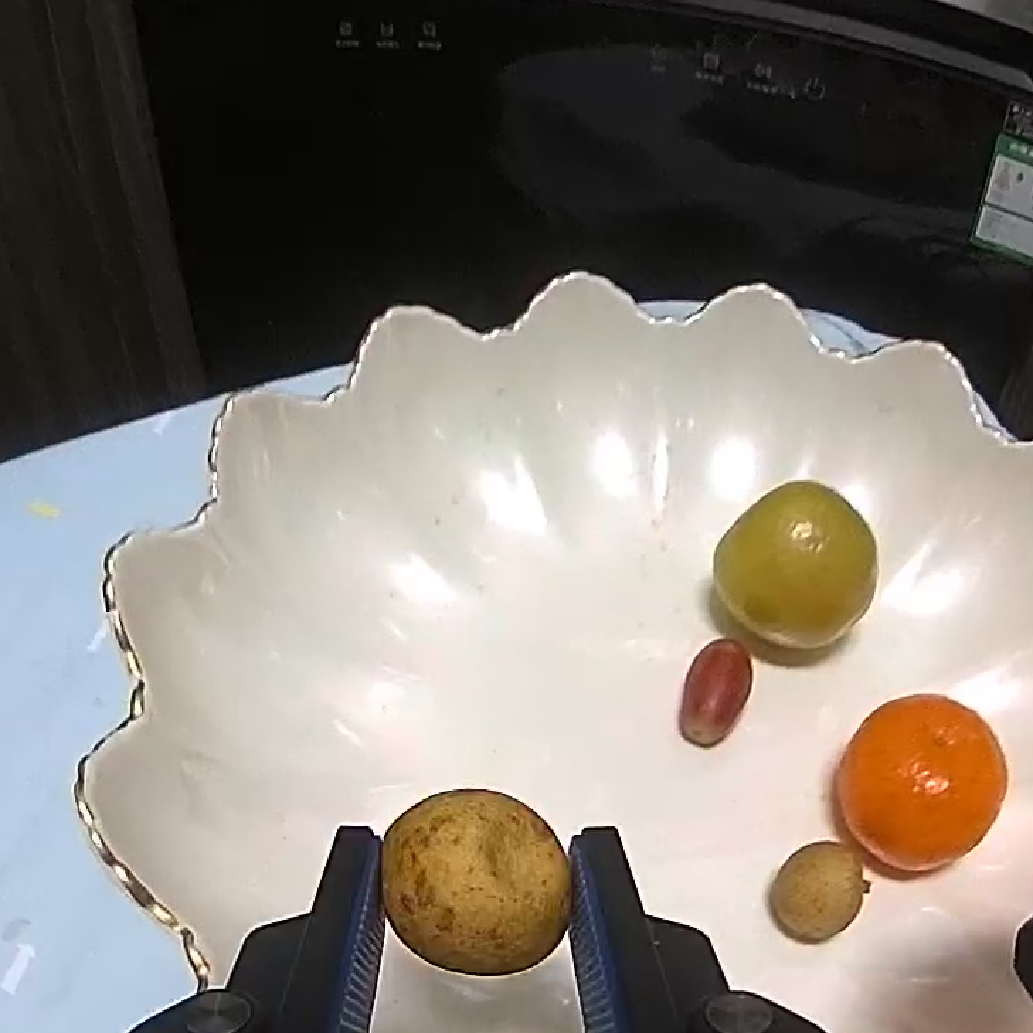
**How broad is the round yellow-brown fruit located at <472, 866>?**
Roughly 25 mm.

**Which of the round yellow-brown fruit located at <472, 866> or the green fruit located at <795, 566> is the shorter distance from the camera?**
The round yellow-brown fruit.

